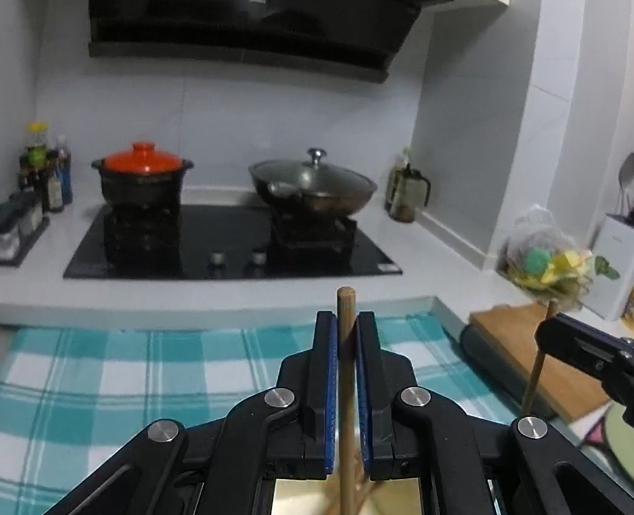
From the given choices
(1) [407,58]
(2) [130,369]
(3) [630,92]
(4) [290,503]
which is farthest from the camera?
(1) [407,58]

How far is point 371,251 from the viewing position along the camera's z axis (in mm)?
957

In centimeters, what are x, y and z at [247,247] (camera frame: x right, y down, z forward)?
(-16.6, -2.4, 88.8)

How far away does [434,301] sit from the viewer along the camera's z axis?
79.8 centimetres

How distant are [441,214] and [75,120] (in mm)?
1167

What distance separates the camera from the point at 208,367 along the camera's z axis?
58.7 centimetres

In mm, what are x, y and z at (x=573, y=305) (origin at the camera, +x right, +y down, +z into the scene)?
(660, 138, 808)

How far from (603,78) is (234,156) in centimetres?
110.0

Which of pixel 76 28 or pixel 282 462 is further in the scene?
pixel 76 28

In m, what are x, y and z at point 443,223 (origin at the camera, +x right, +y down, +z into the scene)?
(0.391, -0.103, 1.115)

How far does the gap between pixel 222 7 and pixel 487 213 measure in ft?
2.873

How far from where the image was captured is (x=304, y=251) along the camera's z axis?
908 millimetres

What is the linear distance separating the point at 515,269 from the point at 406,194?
1.513 ft

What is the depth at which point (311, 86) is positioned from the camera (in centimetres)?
108.3

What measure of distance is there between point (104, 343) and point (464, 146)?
3.372 ft

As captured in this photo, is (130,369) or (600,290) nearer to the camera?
(130,369)

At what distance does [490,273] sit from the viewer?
0.938 meters

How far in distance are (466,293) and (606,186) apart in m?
0.482

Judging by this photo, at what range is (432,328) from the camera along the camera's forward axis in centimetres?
77.8

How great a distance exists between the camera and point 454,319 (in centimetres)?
73.7

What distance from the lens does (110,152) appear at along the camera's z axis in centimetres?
98.1

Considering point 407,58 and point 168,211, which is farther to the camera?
point 407,58

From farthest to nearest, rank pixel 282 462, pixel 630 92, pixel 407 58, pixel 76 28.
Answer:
pixel 407 58 > pixel 76 28 > pixel 630 92 > pixel 282 462
